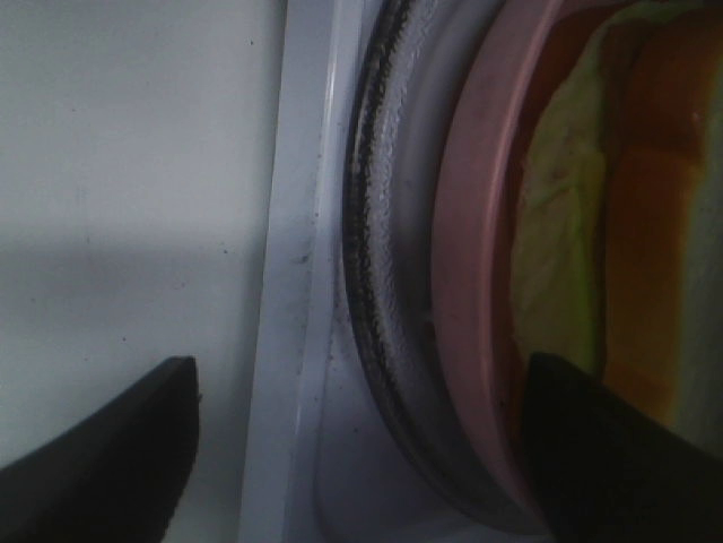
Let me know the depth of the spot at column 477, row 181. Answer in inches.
About 5.1 in.
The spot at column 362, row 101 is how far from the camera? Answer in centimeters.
Its depth is about 14.1 cm.
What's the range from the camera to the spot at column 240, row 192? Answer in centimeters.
Roughly 18.4 cm.
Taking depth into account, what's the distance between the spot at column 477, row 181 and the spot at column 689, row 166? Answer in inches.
Somewhere around 2.2 in.
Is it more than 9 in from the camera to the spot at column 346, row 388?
No.
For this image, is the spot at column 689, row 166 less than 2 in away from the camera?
No.
